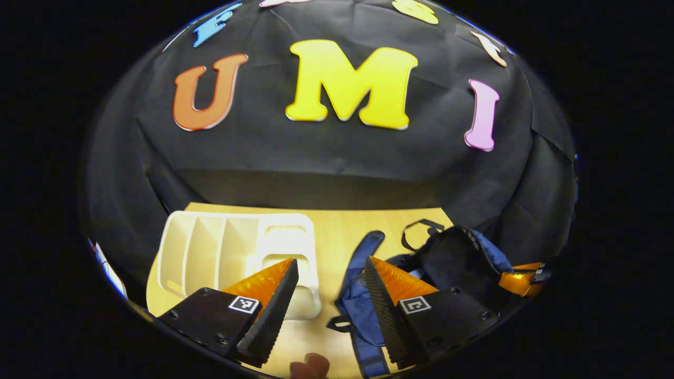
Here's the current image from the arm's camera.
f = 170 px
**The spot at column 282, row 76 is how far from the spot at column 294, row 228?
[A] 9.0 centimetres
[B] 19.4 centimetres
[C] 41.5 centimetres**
[C]

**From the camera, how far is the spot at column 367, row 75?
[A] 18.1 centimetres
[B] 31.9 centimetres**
[B]

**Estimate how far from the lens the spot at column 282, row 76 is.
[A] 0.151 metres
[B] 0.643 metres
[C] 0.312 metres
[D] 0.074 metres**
[C]

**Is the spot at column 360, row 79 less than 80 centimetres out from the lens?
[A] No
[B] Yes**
[B]

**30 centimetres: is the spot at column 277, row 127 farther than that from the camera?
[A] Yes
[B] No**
[A]

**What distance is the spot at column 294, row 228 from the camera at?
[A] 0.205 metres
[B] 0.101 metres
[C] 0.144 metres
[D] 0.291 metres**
[D]

